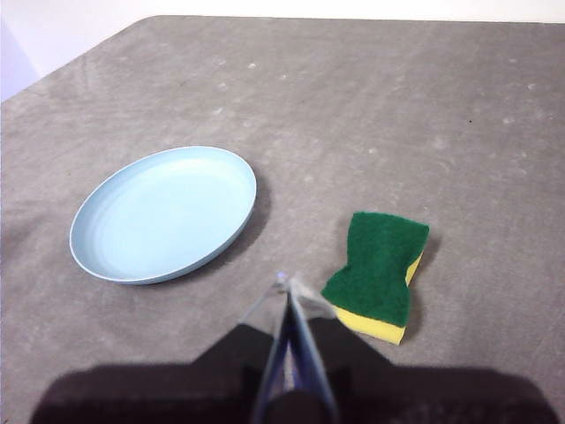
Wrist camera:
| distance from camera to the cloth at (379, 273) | 31.4cm |
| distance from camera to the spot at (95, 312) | 37.6cm |
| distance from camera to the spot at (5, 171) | 58.1cm |
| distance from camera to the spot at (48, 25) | 102.3cm |
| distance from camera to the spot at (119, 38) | 91.4cm |
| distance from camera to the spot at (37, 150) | 61.0cm |
